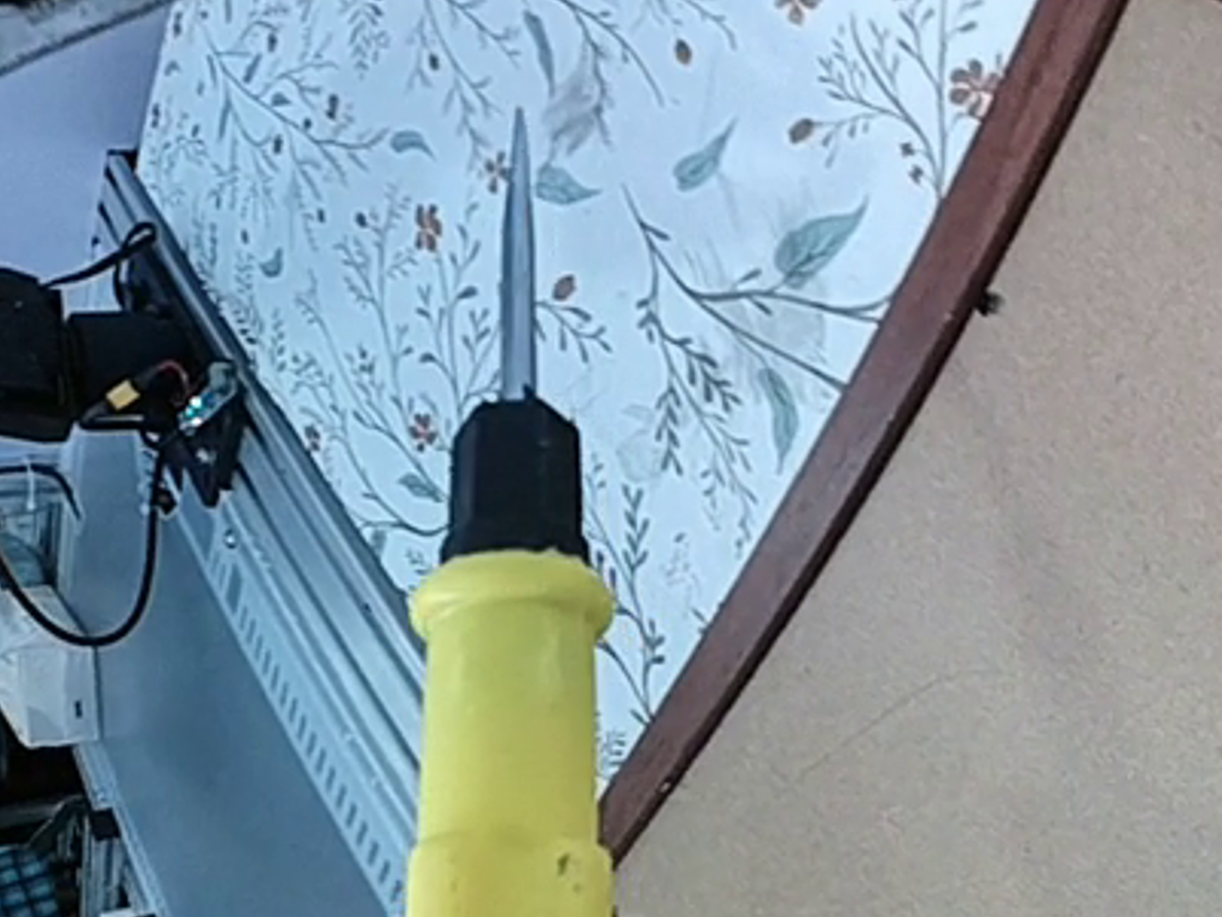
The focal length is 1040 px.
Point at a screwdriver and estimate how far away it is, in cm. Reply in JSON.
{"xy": [513, 885], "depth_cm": 7.5}
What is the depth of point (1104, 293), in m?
0.18
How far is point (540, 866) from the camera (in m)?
0.08
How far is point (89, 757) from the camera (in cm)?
89.5
